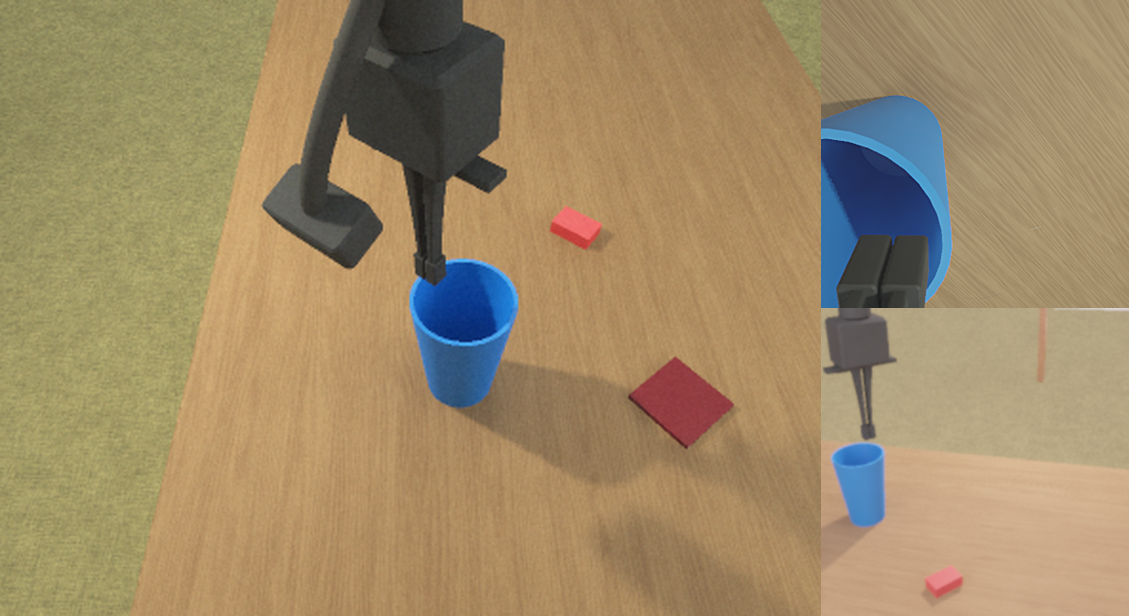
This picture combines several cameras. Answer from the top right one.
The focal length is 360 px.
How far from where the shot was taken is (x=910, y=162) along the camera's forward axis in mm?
103

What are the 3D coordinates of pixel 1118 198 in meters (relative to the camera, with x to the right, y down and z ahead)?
(0.090, 0.028, 0.228)

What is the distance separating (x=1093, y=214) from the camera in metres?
0.23

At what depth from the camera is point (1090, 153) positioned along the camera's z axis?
21.8 centimetres

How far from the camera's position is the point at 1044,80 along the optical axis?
0.665ft

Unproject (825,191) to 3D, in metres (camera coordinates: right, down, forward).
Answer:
(-0.071, 0.018, 0.167)

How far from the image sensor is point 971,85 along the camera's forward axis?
20.3cm

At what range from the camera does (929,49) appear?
0.20 metres

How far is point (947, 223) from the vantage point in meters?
0.11

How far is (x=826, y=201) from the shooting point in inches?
6.51

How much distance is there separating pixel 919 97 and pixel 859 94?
3.5 centimetres

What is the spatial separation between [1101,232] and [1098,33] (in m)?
0.12

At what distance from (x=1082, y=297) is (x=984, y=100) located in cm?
15.8

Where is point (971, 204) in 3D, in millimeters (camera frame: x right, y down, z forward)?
(-2, 32, 229)

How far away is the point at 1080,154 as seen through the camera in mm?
218
